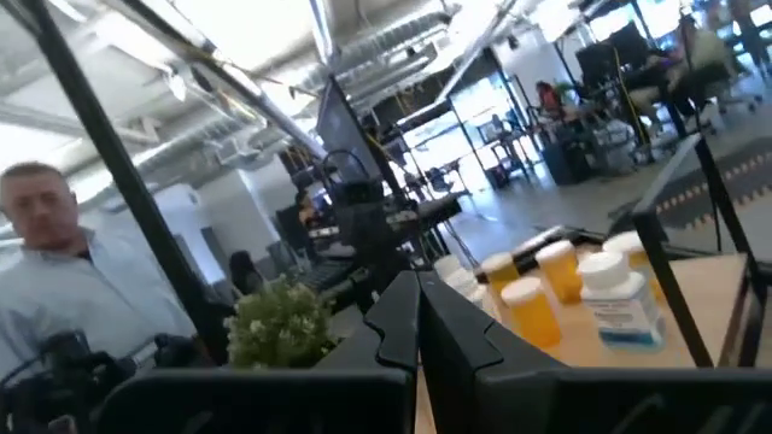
**In terms of real-world dimensions, which object is larger, the white cap located at (604, 269) or the white bottle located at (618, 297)?**
the white bottle

**The spot occupied by the white cap located at (604, 269) is where the white bottle located at (618, 297) needs to end up; what move in the camera's left/right, up/down and forward/back directions gets it there?**
left 1.0 cm, up 2.3 cm and forward 0.3 cm

